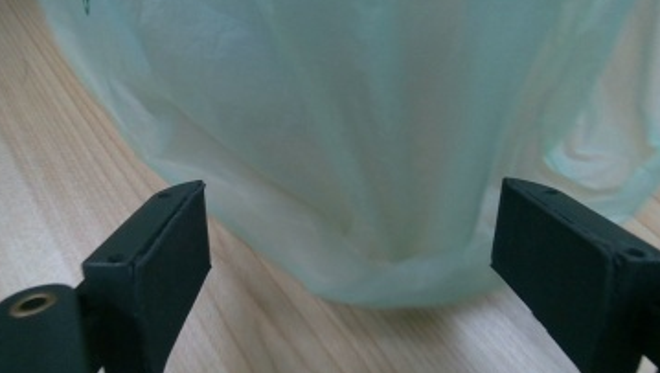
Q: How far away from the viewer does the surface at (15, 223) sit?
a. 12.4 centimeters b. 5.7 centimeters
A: a
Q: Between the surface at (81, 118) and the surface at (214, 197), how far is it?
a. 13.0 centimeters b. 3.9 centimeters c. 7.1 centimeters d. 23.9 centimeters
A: c
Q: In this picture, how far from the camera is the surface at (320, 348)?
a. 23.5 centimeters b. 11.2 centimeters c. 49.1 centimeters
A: b
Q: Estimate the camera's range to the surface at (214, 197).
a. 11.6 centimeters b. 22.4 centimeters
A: a
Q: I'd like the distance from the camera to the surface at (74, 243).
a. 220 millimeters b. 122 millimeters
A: b
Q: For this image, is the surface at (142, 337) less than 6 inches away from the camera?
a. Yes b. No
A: a
